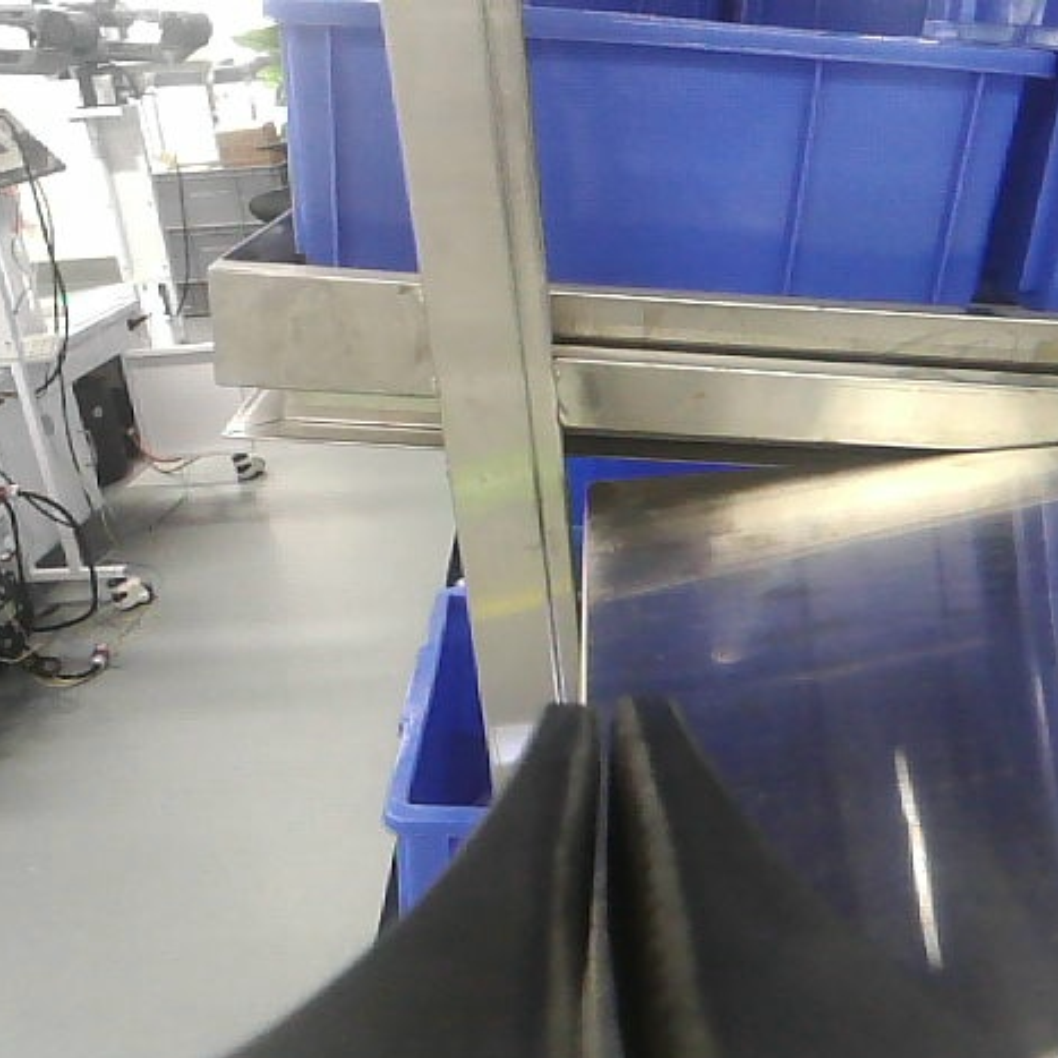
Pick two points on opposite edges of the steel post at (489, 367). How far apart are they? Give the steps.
Physical size: about 6.2 cm
Endpoints: (435, 374), (552, 360)
Size in the image = sqrt((552 - 435)^2 + (374 - 360)^2) = 118 px
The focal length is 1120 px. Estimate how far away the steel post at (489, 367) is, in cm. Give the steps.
Distance from the camera = focal length * physical size / size in the image = 1120 * 6.2 / 118 = 58.8 cm
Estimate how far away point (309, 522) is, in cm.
247.4
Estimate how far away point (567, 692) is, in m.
0.654
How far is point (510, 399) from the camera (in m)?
0.592
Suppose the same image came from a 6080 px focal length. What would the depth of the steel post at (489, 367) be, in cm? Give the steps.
Distance from the camera = focal length * physical size / size in the image = 6080 * 6.2 / 118 = 319.5 cm
